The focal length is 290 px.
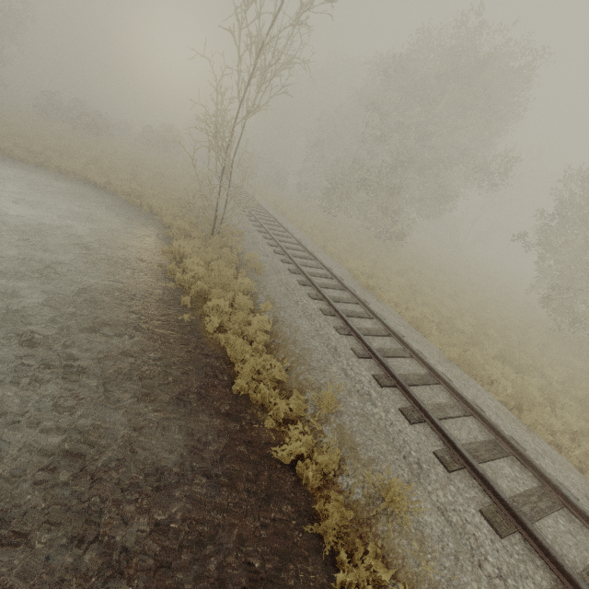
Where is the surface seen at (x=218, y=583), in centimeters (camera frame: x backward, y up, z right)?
(-353, -347, -91)

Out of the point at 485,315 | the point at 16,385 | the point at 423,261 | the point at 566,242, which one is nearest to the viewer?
the point at 16,385

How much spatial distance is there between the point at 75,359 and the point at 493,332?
14.7 meters

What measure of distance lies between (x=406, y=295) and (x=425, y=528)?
10.5 meters

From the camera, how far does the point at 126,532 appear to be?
370cm

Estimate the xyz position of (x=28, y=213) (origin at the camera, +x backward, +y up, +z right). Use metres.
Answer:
(-10.94, 3.02, -9.86)

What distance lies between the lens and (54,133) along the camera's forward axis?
2442cm

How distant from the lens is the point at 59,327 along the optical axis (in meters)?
6.39

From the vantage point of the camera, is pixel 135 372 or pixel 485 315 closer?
pixel 135 372

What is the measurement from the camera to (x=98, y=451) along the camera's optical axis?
4.43 metres

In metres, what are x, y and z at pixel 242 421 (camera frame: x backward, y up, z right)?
(-5.63, -2.42, -0.99)

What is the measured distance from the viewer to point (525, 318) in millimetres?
16719

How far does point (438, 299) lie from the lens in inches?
623

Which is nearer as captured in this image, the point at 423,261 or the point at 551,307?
the point at 551,307

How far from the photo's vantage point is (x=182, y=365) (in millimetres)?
6434

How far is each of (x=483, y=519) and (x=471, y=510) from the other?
18cm

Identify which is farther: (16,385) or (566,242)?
(566,242)

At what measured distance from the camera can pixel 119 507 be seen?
3.90 meters

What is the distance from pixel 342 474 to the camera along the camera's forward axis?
4.91 metres

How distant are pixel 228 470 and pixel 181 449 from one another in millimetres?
846

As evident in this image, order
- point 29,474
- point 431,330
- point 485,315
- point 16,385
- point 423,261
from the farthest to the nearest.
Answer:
point 423,261 → point 485,315 → point 431,330 → point 16,385 → point 29,474
